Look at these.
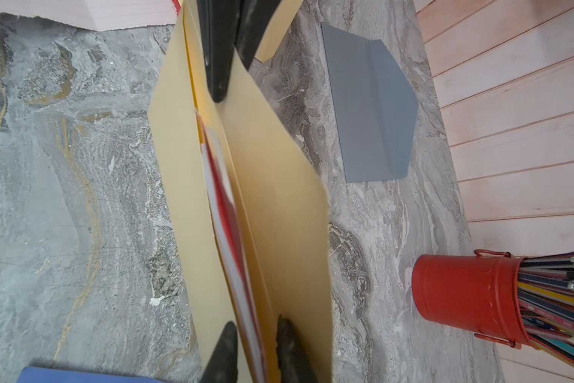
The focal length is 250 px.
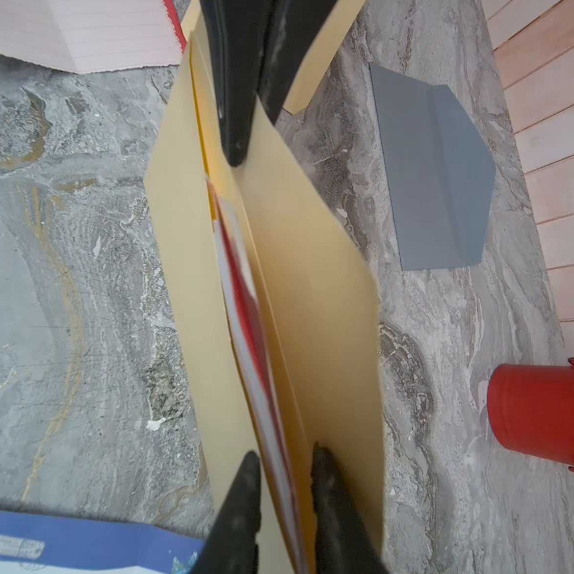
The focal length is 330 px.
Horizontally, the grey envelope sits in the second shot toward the right.
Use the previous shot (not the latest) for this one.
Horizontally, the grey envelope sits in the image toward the right.
